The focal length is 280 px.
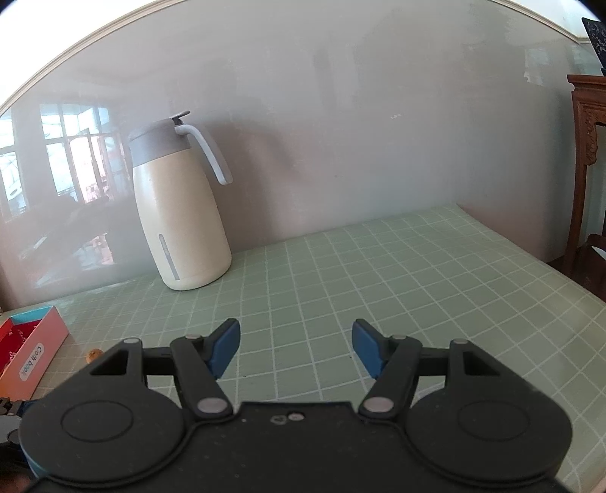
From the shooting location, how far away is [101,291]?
1.614 ft

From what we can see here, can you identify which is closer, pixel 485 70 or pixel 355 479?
pixel 355 479

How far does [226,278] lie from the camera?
0.439m

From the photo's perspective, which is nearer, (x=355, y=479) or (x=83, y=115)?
(x=355, y=479)

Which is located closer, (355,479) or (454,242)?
(355,479)

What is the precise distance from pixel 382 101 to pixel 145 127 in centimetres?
41.3

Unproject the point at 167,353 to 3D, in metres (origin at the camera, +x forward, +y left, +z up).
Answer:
(0.086, 0.044, -0.032)

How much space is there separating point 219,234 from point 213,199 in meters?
0.057

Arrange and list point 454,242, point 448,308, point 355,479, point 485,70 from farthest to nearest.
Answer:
point 485,70
point 454,242
point 448,308
point 355,479

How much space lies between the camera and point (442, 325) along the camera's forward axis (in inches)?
9.96

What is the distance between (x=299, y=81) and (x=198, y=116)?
19.1 centimetres

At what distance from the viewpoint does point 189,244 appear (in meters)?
0.401

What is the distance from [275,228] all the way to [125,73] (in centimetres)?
44.4

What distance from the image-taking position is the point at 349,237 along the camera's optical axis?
485 mm

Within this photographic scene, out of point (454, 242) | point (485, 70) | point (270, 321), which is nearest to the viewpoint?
point (270, 321)

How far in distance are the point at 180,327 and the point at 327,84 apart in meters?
0.464

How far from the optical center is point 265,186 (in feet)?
1.660

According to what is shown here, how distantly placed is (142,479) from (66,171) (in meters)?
0.666

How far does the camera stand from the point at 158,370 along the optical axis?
0.083 metres

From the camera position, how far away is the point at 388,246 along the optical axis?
431mm

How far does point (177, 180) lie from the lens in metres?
0.371

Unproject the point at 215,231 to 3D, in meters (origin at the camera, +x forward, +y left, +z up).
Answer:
(0.431, 0.128, 0.043)

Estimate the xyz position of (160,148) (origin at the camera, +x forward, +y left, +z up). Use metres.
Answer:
(0.351, 0.197, 0.157)
